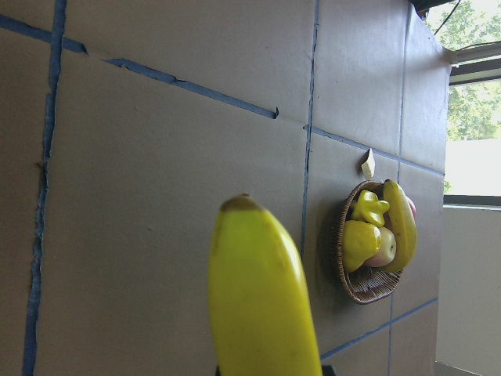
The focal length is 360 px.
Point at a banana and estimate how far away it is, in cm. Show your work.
Location: (261, 321)
Edge pixels: (209, 298), (304, 281)
Size in pixels = sqrt((304 - 209)^2 + (298 - 281)^2) = 97 px
True size ≈ 3.7 cm
Depth = focal length * true size / size in pixels = 360 * 3.7 / 97 = 13.7 cm
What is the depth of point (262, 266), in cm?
13.3
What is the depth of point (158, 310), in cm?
39.6
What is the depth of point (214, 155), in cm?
45.1
